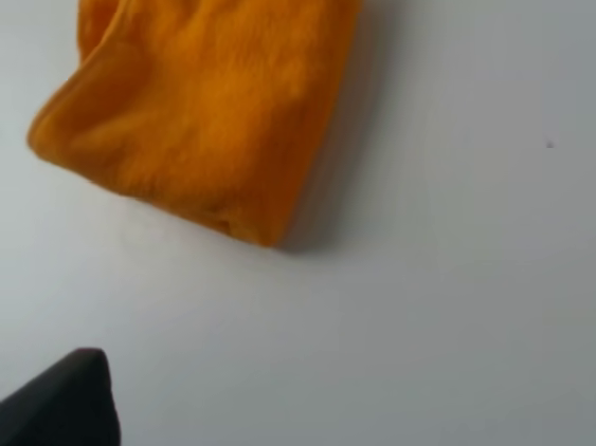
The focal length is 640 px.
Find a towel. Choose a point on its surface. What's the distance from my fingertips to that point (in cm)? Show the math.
Where the fingertips would meet: at (361, 366), depth ≈ 12.0 cm
Towel: at (196, 104), depth ≈ 38.5 cm
Ahead = object depth - fingertip depth = 38.5 - 12.0 = 26.5 cm
Right of the fingertips ≈ -8.9 cm
Down from the fingertips ≈ -9.0 cm
Straight-line distance = sqrt(ahead^2 + right^2 + down^2) = sqrt(26.5^2 + (-8.9)^2 + (-9.0)^2) = 29.4 cm
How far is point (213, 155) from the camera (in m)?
0.368
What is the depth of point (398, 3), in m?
0.439
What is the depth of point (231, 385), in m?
0.393
